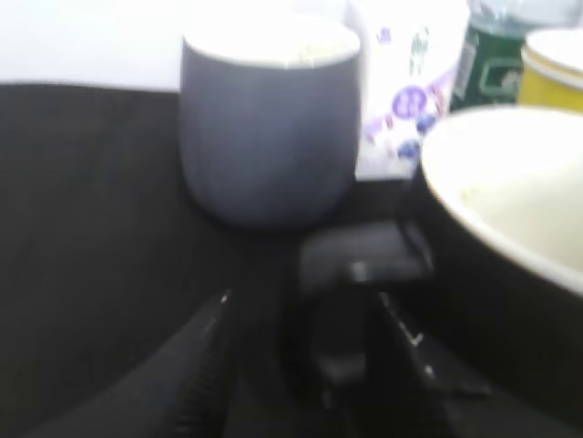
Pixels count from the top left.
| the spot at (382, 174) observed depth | 26.0 centimetres |
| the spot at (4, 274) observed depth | 18.4 centimetres |
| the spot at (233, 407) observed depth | 14.3 centimetres |
